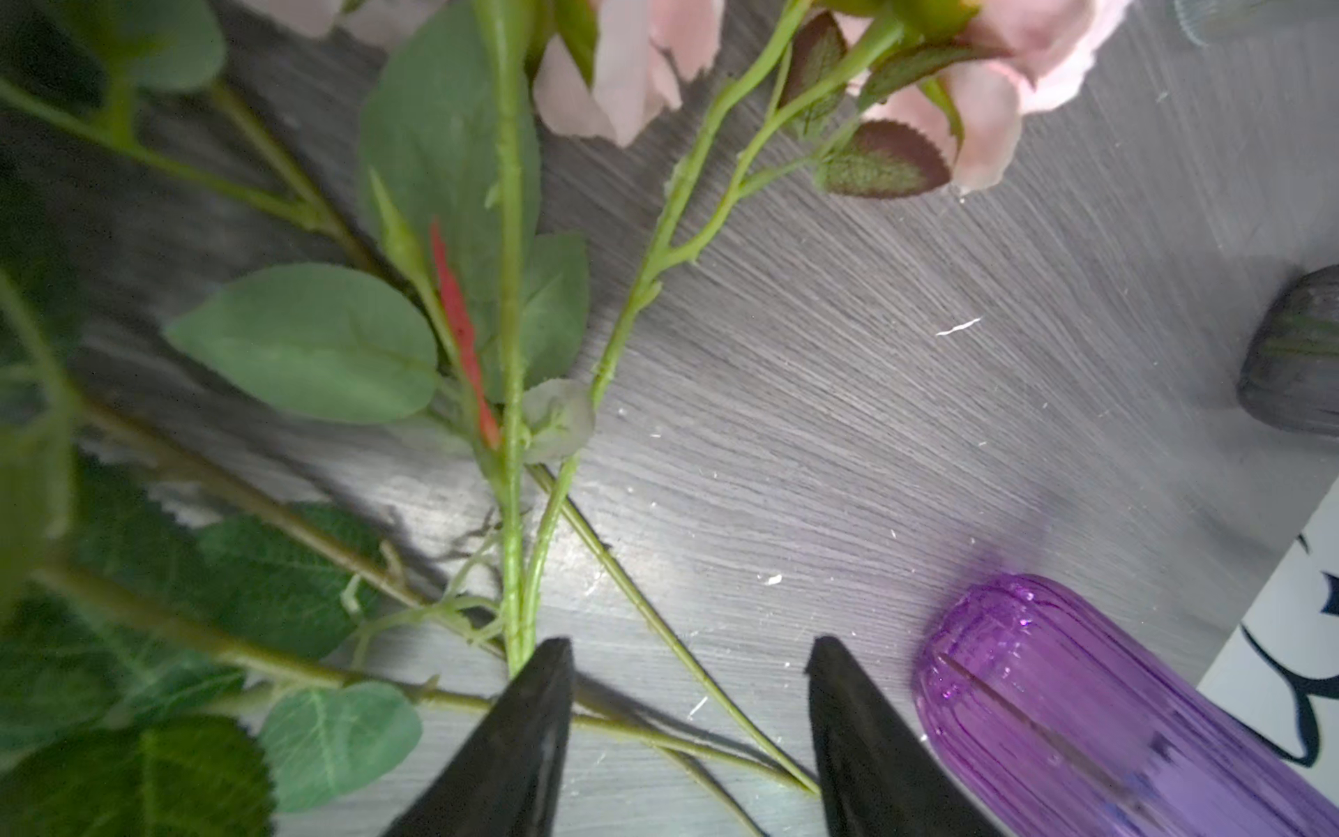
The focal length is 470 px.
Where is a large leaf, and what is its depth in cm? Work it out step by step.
Position in the image: (309, 333)
Endpoints: (288, 410), (324, 264)
Apparent size = √((324 - 288)² + (410 - 264)²) = 150 px
Physical size ≈ 2.8 cm
Depth = focal length · physical size / apparent size = 470 · 2.8 / 150 = 8.8 cm
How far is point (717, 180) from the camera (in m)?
0.124
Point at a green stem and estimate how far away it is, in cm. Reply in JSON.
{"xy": [281, 207], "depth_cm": 8.7}
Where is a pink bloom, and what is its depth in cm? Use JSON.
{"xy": [1048, 33], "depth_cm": 8.7}
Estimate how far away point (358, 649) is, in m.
0.109
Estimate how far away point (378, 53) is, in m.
0.087
